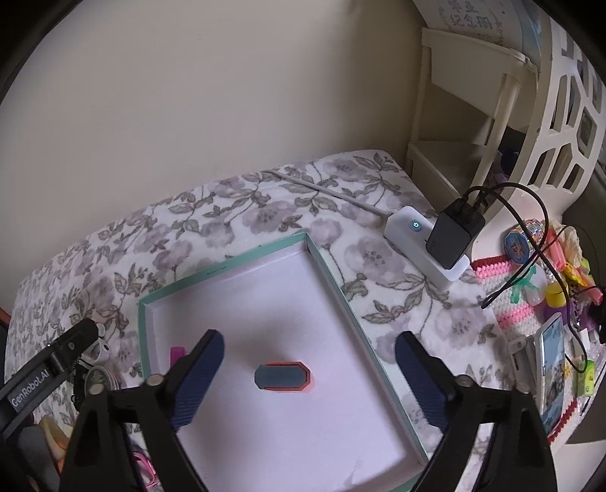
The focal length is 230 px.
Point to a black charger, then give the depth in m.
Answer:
(451, 237), 0.197 m

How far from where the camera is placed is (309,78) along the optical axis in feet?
0.976

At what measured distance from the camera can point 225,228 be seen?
1.050ft

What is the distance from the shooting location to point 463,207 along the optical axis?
180mm

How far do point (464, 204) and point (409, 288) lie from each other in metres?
0.115

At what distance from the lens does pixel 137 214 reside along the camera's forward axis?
0.368m

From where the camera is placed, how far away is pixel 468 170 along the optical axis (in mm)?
474

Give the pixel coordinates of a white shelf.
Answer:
(470, 72)

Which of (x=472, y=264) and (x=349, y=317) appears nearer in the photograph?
(x=349, y=317)

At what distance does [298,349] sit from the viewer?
0.222 m

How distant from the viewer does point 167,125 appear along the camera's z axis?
0.290m

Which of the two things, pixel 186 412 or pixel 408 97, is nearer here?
pixel 186 412

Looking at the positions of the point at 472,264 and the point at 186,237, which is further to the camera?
the point at 186,237

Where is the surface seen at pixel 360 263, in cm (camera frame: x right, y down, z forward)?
(6.3, -0.4, 27.4)

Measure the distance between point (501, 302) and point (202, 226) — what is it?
0.453m

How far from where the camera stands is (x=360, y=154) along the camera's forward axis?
0.398 metres

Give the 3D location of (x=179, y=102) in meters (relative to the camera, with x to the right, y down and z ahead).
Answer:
(-0.210, -0.269, 0.268)

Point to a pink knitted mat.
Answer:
(519, 303)

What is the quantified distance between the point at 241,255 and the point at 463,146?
587 mm

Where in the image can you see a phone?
(553,363)

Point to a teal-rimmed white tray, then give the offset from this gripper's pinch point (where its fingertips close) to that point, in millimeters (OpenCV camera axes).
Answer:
[323, 268], offset (16, -35, 126)

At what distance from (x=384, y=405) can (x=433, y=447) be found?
0.252 feet
